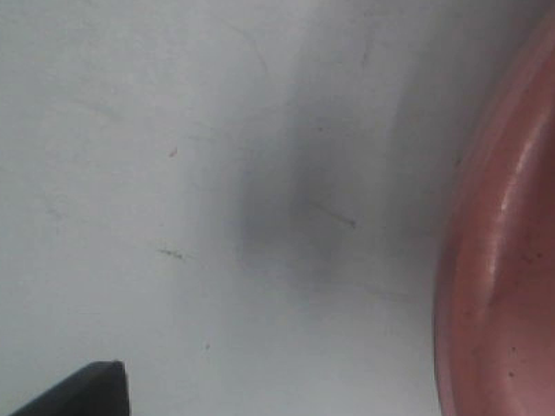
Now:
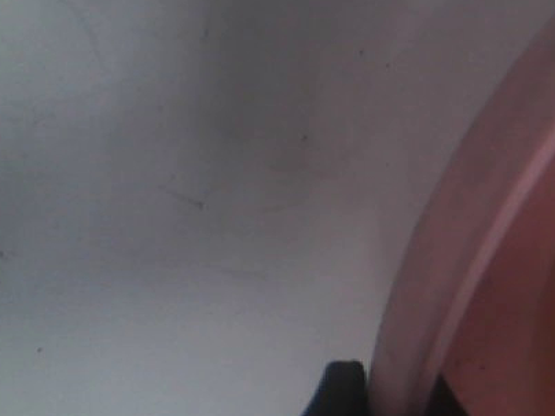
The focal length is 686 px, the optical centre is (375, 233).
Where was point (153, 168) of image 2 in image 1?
[312, 186]
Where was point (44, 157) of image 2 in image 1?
[219, 171]
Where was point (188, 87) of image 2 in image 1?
[348, 110]
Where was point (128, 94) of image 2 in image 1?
[293, 116]
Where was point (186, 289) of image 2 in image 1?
[337, 303]
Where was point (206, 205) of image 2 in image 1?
[360, 224]
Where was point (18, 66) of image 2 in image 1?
[202, 90]
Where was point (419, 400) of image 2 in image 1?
on the gripper
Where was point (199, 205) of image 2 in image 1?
[353, 223]
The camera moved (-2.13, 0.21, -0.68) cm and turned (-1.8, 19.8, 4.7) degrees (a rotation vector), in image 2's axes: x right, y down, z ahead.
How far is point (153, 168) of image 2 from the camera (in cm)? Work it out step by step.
Same point in image 1: (312, 186)
Lens distortion: small
With the camera's turn undone = (312, 186) rotated by (1.8, -19.8, -4.7) degrees = (49, 175)
Disparity in x = 49 − 153 = -104 px
Pixels from centre = 49 − 375 = -326 px
Depth = (focal length × move right − pixels from centre × move ahead) ÷ disparity = (686 × (-2.13) − (-326) × (-0.68)) ÷ (-104) = (-1461.18 − 221.68) ÷ (-104) = -1682.86 ÷ (-104) = 16.2 cm
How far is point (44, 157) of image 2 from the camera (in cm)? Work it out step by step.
Same point in image 1: (219, 171)
Lens distortion: small
With the camera's turn undone = (219, 171) rotated by (1.8, -19.8, -4.7) degrees = (-71, 163)
Disparity in x = -71 − 44 = -115 px
Pixels from centre = -71 − 375 = -446 px
Depth = (focal length × move right − pixels from centre × move ahead) ÷ disparity = (686 × (-2.13) − (-446) × (-0.68)) ÷ (-115) = (-1461.18 − 303.28) ÷ (-115) = -1764.46 ÷ (-115) = 15.3 cm
